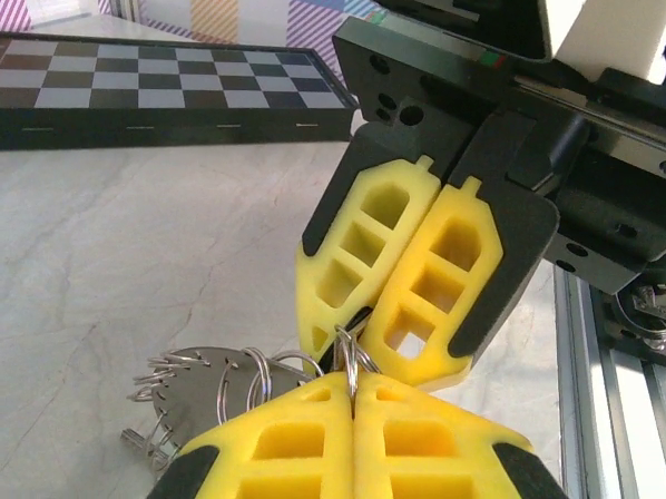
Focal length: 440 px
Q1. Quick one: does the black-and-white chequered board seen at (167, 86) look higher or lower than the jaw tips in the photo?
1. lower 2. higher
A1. 2. higher

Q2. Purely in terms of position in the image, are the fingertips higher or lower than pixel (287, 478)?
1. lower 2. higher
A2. 2. higher

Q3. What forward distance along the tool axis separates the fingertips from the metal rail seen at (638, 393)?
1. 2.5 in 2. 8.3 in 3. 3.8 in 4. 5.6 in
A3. 4. 5.6 in

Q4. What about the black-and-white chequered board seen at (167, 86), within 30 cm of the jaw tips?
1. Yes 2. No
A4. 2. No

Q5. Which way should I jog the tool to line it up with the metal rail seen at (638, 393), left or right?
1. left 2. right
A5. 2. right

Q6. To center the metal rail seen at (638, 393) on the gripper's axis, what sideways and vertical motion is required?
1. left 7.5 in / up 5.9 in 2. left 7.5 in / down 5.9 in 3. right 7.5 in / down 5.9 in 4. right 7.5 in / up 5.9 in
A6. 3. right 7.5 in / down 5.9 in

